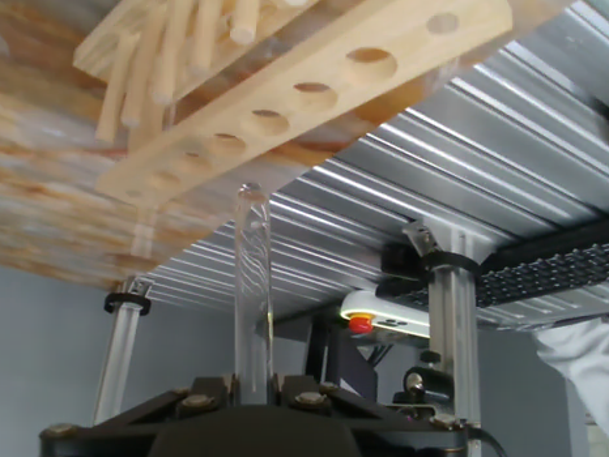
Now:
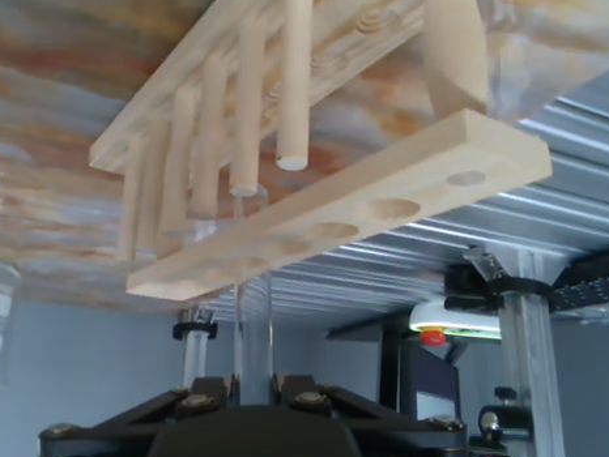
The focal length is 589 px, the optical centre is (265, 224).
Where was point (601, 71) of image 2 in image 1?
[551, 15]
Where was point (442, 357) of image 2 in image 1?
[366, 358]
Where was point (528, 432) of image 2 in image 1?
[449, 397]
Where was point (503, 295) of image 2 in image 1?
[434, 271]
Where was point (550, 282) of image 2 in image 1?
[478, 262]
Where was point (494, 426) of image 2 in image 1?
[418, 386]
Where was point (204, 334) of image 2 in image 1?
[137, 309]
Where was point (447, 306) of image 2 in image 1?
[378, 293]
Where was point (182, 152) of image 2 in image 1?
[175, 27]
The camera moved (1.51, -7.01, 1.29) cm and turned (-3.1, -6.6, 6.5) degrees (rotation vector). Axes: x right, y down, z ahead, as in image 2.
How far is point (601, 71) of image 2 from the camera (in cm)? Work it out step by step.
In image 1: (551, 15)
Lens distortion: small
With the camera's turn undone = (551, 15) rotated by (3.1, 6.6, -6.5) degrees = (618, -75)
Shift in y = -75 - 71 = -146 px
Pixels from centre = -75 - 224 = -299 px
Depth = (focal length × move down - pixels from centre × move ahead) / shift = (589 × (-7.01) - (-299) × 1.29) / (-146) = (-4128.89 - (-385.71)) / (-146) = -3743.18 / (-146) = 25.6 cm
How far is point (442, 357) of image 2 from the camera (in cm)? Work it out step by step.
In image 1: (366, 358)
Lens distortion: small
With the camera's turn undone = (366, 358) rotated by (3.1, 6.6, -6.5) degrees = (449, 312)
Shift in y = 312 - 357 = -45 px
Pixels from centre = 312 - 224 = 88 px
Depth = (focal length × move down - pixels from centre × move ahead) / shift = (589 × (-7.01) - 88 × 1.29) / (-45) = (-4128.89 - 113.52) / (-45) = -4242.41 / (-45) = 94.3 cm
